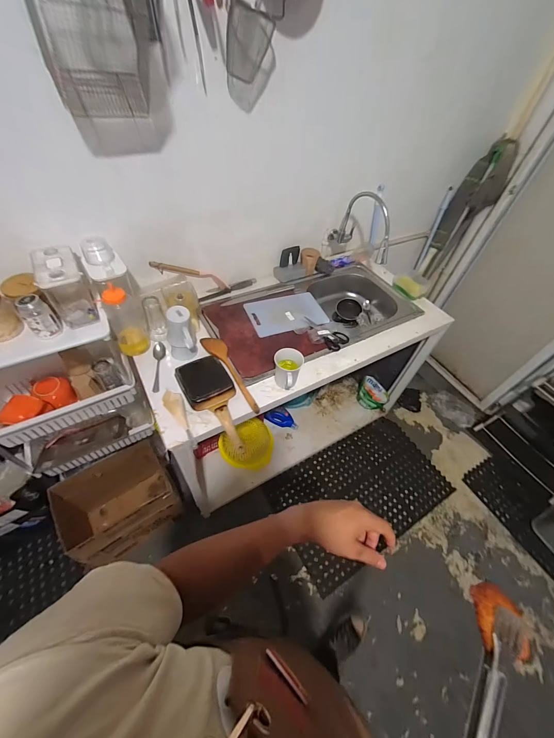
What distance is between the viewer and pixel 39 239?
2.486 feet

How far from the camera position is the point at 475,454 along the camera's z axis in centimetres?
166.7

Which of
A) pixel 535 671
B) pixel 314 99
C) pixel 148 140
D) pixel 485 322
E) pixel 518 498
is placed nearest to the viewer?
pixel 148 140

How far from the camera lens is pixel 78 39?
0.571 meters

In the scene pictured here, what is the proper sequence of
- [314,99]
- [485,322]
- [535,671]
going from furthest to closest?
[485,322] → [535,671] → [314,99]

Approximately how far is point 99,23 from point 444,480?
6.704 feet

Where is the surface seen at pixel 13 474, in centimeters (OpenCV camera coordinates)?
(-107.0, 42.9, 117.9)

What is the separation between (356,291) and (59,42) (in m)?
1.161

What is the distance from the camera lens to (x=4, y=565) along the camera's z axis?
3.831 feet

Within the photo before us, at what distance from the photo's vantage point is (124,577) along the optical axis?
0.298 meters

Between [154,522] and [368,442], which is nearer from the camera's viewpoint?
[154,522]

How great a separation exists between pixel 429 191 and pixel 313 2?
98.1 centimetres

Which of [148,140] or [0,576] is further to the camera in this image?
[0,576]

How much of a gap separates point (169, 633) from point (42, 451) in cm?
116.4

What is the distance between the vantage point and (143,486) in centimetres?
141.7

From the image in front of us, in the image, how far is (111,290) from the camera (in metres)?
0.802

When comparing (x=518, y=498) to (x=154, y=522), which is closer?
(x=154, y=522)

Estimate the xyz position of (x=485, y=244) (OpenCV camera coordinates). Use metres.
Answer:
(1.075, -0.646, 1.498)

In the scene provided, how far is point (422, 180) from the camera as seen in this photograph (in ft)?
4.500

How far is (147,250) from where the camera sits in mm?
945

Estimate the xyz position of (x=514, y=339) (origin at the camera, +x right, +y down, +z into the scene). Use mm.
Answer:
(1296, -159, 1586)

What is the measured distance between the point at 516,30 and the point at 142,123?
1.392 metres

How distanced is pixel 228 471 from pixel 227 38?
148.4 centimetres
